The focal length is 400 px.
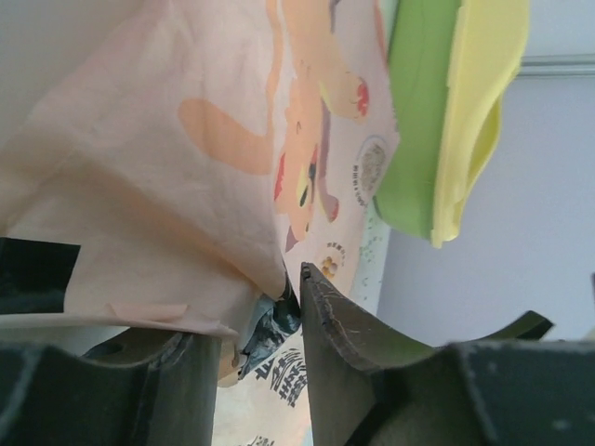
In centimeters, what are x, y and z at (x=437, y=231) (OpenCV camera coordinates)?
(16.9, 1.1, 49.9)

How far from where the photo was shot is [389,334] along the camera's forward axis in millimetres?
84

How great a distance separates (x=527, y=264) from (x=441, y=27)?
1.485 feet

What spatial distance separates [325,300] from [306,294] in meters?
0.015

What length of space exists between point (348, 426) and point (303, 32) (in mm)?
166

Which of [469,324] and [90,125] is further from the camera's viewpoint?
[469,324]

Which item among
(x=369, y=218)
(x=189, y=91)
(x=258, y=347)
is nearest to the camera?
(x=189, y=91)

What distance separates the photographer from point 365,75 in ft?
0.817

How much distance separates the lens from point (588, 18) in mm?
640

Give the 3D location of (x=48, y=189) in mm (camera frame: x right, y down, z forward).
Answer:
(-57, -8, 87)

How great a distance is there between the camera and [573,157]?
0.724m

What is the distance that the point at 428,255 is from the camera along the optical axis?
768 mm

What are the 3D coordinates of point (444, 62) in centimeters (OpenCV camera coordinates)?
(15.9, -17.4, 44.5)

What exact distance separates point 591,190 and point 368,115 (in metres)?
0.628

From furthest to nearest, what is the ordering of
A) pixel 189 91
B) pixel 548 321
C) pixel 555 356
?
pixel 548 321, pixel 189 91, pixel 555 356

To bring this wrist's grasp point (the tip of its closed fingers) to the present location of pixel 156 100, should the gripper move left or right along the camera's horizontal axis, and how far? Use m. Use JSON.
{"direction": "left", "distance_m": 0.023}

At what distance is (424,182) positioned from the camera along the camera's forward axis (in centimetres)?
44.3

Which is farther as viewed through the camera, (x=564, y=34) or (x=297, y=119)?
(x=564, y=34)

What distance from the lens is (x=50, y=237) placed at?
88 millimetres

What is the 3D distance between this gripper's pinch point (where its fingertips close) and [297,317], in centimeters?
2.2

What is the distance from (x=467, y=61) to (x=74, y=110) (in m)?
0.445

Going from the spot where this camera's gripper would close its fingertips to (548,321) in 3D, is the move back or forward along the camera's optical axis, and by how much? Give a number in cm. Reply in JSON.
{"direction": "forward", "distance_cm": 15.9}

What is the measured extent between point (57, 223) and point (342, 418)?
0.247 feet

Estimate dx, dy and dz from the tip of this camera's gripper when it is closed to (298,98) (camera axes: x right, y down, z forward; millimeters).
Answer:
(14, -75, 36)

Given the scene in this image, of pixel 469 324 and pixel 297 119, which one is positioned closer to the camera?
pixel 297 119

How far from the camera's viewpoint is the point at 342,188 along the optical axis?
10.03 inches

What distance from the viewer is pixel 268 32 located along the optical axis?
0.453ft
